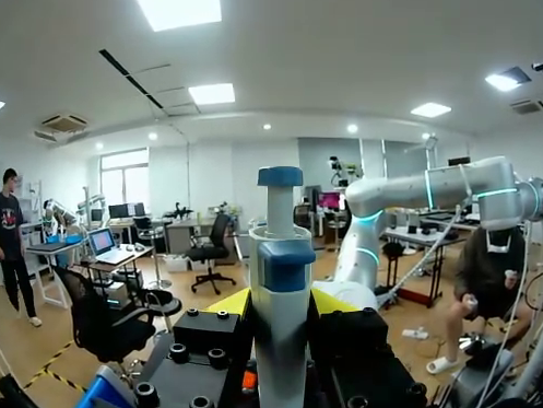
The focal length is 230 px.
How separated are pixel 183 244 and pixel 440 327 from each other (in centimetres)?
381.6

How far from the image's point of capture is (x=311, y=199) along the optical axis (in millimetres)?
5310

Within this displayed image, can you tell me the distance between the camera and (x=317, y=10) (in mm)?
1321

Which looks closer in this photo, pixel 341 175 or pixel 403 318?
pixel 403 318

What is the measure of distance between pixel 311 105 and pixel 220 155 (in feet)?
8.247

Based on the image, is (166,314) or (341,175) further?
(341,175)

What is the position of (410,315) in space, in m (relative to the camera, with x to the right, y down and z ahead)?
(1.350, 1.098, 1.785)

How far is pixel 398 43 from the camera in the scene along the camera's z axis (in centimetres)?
160.6

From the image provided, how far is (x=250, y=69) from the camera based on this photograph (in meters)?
2.334

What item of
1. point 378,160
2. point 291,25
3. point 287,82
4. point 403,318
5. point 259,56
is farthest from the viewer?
point 378,160

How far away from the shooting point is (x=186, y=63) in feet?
6.632

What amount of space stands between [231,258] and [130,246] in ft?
6.782

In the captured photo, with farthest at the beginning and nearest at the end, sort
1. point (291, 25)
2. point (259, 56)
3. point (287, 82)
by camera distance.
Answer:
point (287, 82), point (259, 56), point (291, 25)

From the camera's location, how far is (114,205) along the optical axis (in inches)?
191.43

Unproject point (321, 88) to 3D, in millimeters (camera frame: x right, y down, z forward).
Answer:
(691, -1616, 2895)

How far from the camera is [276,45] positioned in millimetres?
1861

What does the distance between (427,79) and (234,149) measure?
421.2 centimetres

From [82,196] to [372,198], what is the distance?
632.4cm

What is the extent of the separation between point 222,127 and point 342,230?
323.8cm

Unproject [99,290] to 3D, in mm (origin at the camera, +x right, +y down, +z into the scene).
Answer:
(-1932, 965, 1944)

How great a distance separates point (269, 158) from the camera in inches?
210.84

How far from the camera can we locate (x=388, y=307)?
2.036 metres

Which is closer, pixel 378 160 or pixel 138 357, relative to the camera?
pixel 138 357
